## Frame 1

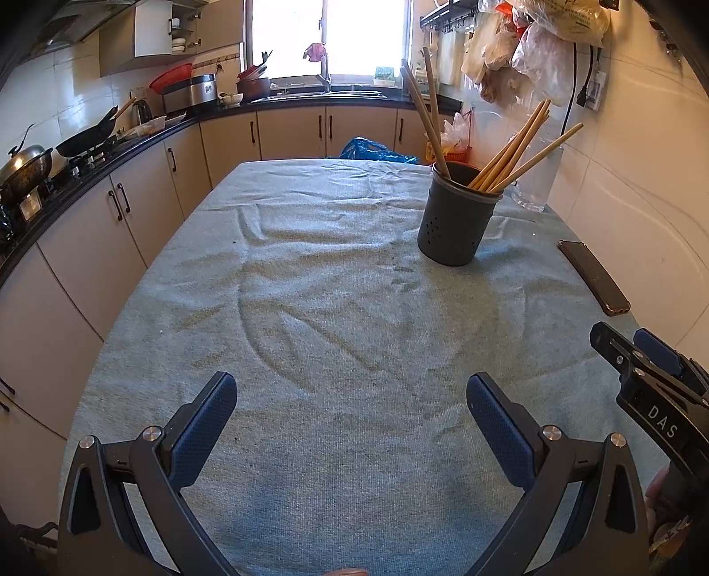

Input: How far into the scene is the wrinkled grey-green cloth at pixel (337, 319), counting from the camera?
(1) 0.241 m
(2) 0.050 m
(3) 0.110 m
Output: (1)
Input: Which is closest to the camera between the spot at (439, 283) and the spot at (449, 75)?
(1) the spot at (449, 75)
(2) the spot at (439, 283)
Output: (2)
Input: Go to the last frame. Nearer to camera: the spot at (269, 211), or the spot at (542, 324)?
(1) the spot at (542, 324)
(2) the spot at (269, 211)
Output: (1)
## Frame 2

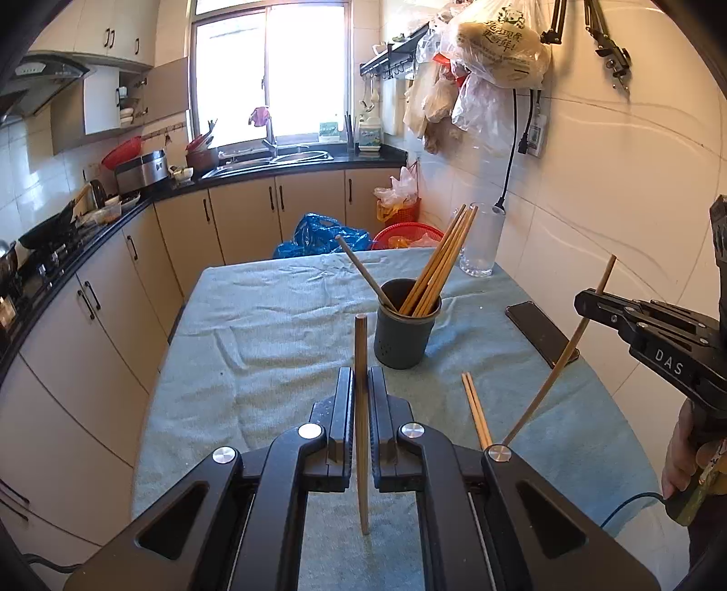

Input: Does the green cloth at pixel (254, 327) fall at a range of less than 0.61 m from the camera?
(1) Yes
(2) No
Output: (1)
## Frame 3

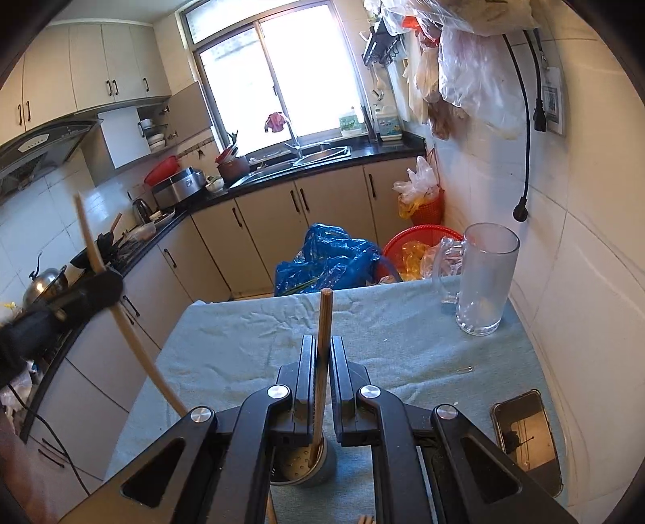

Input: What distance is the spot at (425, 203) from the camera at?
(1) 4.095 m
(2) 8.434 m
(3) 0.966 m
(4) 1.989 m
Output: (3)
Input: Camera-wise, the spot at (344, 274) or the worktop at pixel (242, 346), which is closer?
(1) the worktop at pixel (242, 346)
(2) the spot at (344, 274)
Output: (1)
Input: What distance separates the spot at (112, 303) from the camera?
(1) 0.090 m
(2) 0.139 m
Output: (1)
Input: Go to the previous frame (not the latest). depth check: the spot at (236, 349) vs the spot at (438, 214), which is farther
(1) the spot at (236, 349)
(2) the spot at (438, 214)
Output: (2)
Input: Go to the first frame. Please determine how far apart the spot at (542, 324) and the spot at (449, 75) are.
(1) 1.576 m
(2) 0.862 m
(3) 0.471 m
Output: (1)
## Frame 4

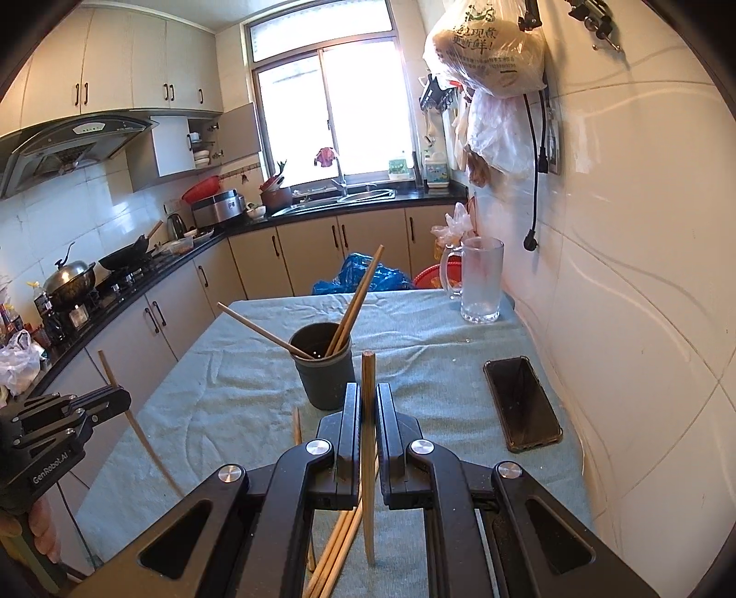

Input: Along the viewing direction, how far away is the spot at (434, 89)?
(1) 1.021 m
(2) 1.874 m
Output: (1)
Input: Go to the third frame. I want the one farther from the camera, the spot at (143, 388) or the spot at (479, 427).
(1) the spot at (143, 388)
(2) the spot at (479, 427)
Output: (1)
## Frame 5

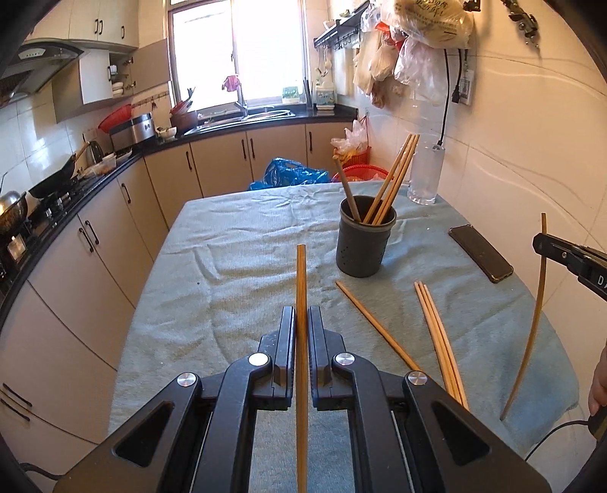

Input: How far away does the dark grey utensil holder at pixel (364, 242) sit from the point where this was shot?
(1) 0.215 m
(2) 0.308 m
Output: (2)
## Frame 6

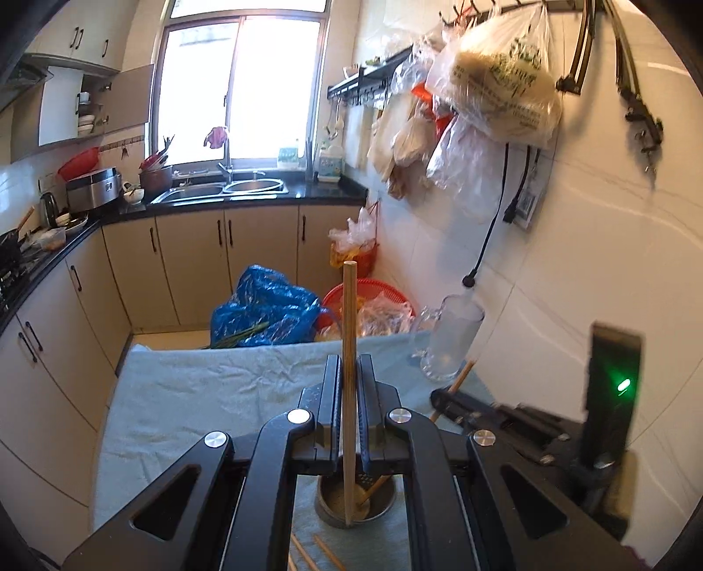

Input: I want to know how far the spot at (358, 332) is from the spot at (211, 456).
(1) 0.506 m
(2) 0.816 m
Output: (2)
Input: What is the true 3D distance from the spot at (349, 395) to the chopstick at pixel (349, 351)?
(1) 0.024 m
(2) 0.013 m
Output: (1)
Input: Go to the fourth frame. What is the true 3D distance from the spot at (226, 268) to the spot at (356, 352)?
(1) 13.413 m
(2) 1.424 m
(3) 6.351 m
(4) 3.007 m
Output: (2)
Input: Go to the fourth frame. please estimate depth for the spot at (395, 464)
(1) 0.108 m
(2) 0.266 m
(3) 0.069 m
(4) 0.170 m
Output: (3)
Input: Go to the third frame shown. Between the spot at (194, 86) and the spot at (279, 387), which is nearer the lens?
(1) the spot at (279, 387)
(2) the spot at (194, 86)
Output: (1)
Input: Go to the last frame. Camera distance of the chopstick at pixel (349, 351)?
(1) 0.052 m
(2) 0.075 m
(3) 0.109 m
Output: (3)
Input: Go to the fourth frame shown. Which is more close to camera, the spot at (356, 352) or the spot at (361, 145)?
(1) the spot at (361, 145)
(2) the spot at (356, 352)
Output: (2)
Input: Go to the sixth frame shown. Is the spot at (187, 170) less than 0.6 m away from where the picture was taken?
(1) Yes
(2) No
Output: (2)
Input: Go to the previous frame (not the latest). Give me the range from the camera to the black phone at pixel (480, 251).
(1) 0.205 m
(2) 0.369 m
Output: (2)
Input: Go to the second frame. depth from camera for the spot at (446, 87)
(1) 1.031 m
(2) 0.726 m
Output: (2)
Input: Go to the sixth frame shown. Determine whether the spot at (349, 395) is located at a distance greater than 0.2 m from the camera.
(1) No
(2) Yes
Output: (1)
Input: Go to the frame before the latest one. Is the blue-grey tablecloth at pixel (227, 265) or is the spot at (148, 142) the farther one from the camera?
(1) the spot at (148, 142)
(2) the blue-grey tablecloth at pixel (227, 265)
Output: (1)
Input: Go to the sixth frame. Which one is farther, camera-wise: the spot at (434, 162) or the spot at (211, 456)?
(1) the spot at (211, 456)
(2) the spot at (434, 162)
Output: (2)
